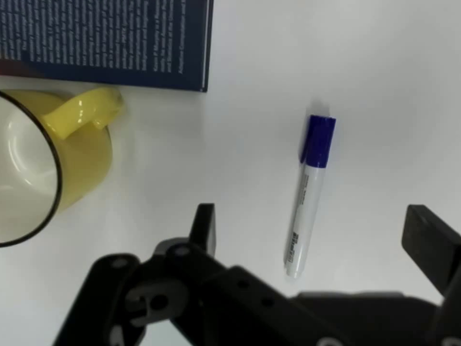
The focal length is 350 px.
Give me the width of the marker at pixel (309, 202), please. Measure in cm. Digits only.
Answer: 1.8
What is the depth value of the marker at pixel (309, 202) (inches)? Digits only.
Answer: 10.6
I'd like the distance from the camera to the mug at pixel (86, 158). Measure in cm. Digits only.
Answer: 23.1
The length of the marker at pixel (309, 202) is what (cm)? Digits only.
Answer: 13.8
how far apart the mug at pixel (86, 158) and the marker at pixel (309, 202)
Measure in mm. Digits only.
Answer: 161
